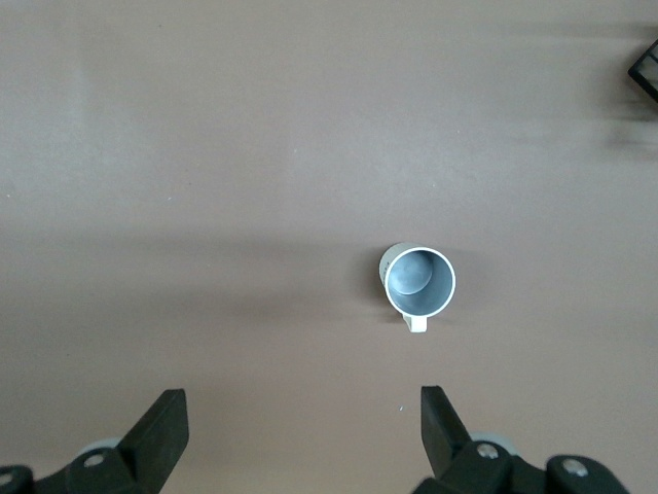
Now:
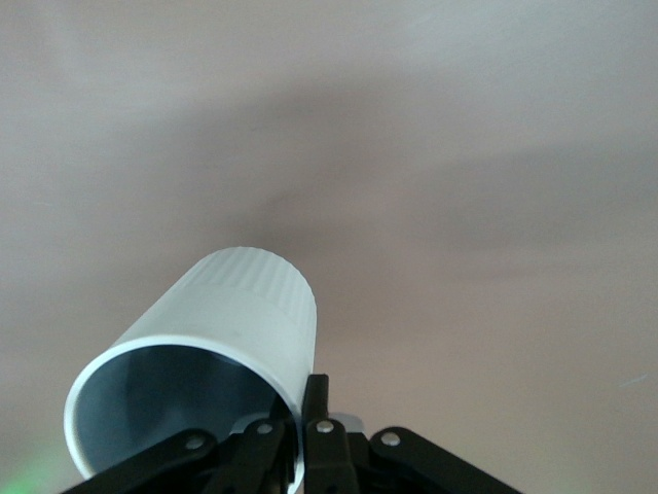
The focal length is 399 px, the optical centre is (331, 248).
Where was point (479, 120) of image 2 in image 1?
[317, 211]
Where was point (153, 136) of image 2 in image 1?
[113, 169]
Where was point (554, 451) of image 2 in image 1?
[345, 472]
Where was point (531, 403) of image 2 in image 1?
[331, 424]
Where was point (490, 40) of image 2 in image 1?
[328, 169]
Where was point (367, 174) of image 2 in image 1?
[247, 227]
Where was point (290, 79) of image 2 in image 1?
[213, 160]
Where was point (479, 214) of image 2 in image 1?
[310, 268]
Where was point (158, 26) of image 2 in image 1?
[143, 109]
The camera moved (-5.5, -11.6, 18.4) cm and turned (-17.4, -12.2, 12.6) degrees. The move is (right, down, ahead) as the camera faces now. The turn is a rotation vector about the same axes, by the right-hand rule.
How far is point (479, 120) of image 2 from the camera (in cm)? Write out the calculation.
Same point in image 1: (317, 211)
Lens distortion: small
Corrected for the turn = (317, 211) rotated by (17.4, 12.2, -12.6) degrees = (382, 75)
Disparity in x = 382 - 479 = -97 px
Pixels from centre = 382 - 331 = 51 px
Depth = (focal length * move right - pixels from centre * move ahead) / disparity = (399 * (-5.5) - 51 * 18.4) / (-97) = (-2194.5 - 938.4) / (-97) = -3132.9 / (-97) = 32.3 cm
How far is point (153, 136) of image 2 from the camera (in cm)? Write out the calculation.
Same point in image 1: (113, 169)
Lens distortion: small
Corrected for the turn = (113, 169) rotated by (17.4, 12.2, -12.6) degrees = (174, 89)
Disparity in y = 89 - 136 = -47 px
Pixels from centre = 89 - 248 = -159 px
Depth = (focal length * move down - pixels from centre * move ahead) / disparity = (399 * (-11.6) - (-159) * 18.4) / (-47) = (-4628.4 - (-2925.6)) / (-47) = -1702.8 / (-47) = 36.2 cm
